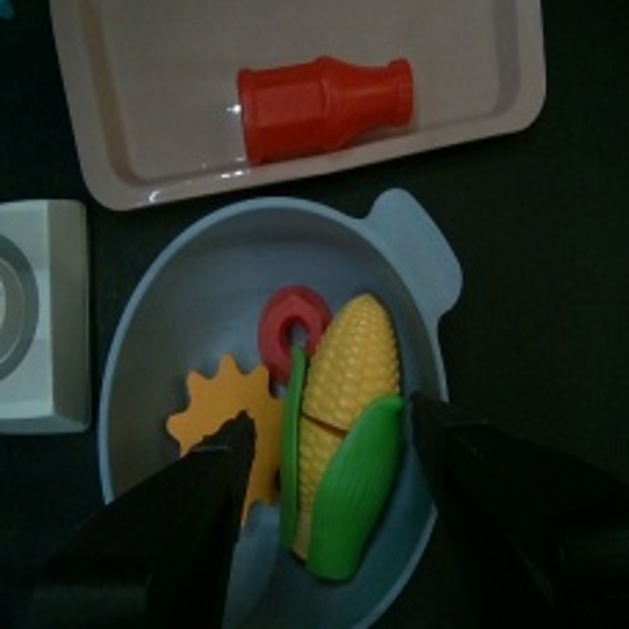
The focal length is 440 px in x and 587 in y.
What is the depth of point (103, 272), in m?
0.21
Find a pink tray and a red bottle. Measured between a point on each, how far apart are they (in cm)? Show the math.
Pink tray: pixel (137, 151), depth ~ 20.9 cm
Red bottle: pixel (331, 103), depth ~ 19.3 cm
Difference in the image plane ~ 9.4 cm
Depth difference = 20.9 - 19.3 = 1.6 cm
Total distance = sqrt(difference in the image plane**2 + depth difference**2) = sqrt(9.4**2 + 1.6**2) = 9.5 cm
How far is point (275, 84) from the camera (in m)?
0.19
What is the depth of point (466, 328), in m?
0.22
